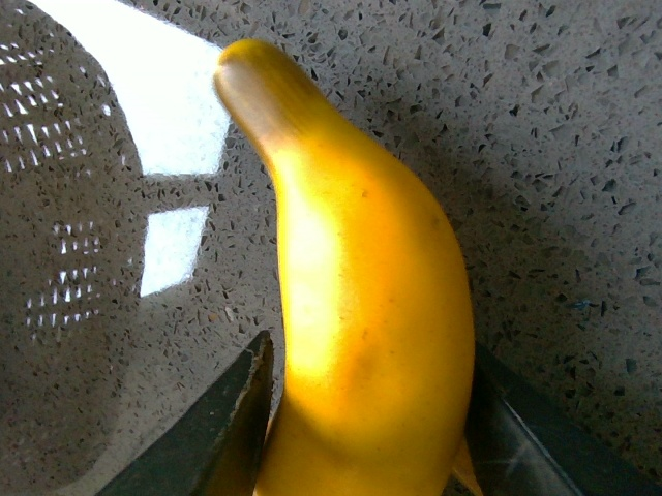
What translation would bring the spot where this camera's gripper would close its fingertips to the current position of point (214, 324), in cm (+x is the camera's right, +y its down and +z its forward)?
(-4.4, 0.0, 2.7)

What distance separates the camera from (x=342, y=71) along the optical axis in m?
0.099

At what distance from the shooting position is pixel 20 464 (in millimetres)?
176

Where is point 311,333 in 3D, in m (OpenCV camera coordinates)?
(-0.003, 0.014, 0.072)

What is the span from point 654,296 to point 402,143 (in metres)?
0.063

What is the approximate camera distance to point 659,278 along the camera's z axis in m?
0.085

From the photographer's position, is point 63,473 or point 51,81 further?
point 63,473

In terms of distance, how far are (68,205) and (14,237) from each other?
0.106 ft

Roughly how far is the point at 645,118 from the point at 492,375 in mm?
59

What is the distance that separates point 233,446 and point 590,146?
9.0 cm

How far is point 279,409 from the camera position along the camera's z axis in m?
0.082

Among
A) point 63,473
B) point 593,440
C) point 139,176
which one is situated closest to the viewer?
point 593,440

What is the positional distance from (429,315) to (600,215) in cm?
4.8

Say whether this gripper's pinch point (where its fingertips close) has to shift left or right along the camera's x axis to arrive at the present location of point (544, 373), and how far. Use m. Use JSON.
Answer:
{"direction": "right", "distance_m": 0.042}

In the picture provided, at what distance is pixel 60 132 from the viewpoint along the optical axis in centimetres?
13.3

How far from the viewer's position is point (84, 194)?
13.5cm

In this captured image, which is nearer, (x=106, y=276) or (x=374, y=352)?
(x=374, y=352)

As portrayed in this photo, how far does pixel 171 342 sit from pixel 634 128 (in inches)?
5.36

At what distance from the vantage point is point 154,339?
0.137 metres

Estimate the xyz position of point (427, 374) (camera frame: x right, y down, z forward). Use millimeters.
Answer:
(16, 20, 69)

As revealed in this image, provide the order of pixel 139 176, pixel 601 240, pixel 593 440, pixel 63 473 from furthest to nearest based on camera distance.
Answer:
pixel 63 473
pixel 139 176
pixel 601 240
pixel 593 440

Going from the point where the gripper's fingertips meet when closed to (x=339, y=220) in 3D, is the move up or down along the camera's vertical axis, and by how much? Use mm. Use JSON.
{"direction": "up", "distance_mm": 28}

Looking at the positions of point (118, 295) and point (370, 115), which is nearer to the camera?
point (370, 115)

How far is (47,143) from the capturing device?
5.37 inches

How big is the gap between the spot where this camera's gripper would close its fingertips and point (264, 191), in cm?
4.9

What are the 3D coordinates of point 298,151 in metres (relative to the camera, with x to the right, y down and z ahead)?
(-0.006, -0.018, 0.072)

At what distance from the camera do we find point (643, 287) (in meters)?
0.086
